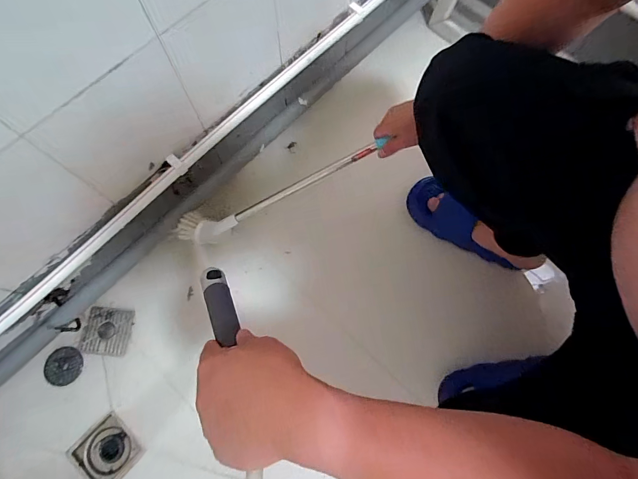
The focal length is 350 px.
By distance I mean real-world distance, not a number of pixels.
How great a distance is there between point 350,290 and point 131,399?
18.73 inches

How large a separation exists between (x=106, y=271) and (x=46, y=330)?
13.0 centimetres

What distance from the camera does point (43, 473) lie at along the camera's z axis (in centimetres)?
64.7

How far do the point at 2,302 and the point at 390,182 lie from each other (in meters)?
0.730

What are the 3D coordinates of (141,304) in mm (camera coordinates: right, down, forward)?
(-364, 134, 718)

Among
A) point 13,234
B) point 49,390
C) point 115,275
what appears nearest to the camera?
point 13,234

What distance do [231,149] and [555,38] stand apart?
57.0 cm

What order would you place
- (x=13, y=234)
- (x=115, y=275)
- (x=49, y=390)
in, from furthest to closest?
1. (x=49, y=390)
2. (x=115, y=275)
3. (x=13, y=234)

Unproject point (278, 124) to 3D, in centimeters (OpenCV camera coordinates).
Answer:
(-8.3, -24.0, 72.7)

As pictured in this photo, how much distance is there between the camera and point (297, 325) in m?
0.736

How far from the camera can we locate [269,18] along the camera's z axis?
638mm

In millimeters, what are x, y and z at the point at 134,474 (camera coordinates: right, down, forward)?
(-333, 425, 632)

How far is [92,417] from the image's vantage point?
0.678 meters

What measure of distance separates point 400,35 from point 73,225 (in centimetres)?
79.9

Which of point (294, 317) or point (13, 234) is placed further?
point (294, 317)

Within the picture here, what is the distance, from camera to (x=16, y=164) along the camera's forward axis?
1.414 feet

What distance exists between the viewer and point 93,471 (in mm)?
648

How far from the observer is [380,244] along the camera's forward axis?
0.782 metres

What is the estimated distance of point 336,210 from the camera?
2.600 ft

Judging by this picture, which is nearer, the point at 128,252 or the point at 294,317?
the point at 128,252

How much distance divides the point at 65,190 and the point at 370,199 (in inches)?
22.12

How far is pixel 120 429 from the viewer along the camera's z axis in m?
0.676
